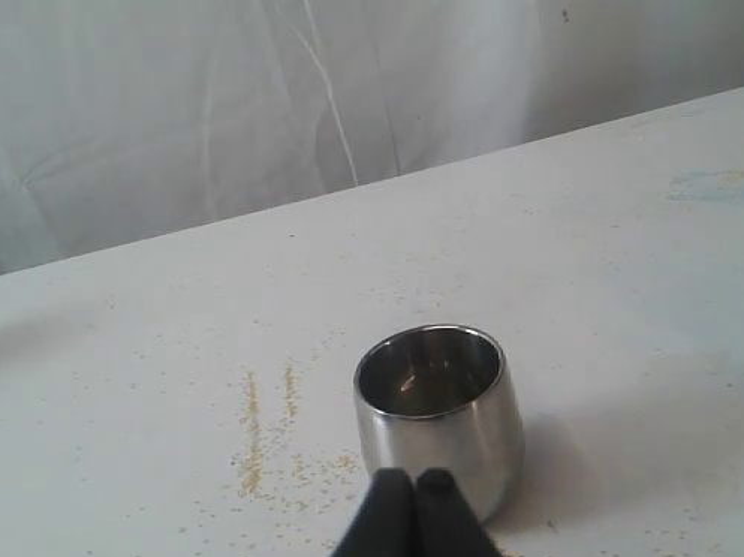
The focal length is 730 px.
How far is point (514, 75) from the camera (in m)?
0.766
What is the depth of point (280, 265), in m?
0.601
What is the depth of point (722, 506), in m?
0.318
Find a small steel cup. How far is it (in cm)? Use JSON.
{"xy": [413, 373], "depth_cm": 34.6}
